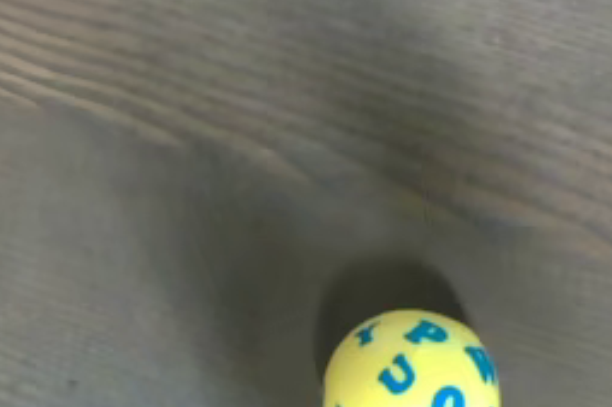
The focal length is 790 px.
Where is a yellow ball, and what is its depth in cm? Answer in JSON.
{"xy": [408, 372], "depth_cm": 26.8}
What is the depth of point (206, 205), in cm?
36.4
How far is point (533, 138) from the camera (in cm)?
38.6
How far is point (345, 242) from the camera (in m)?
0.36
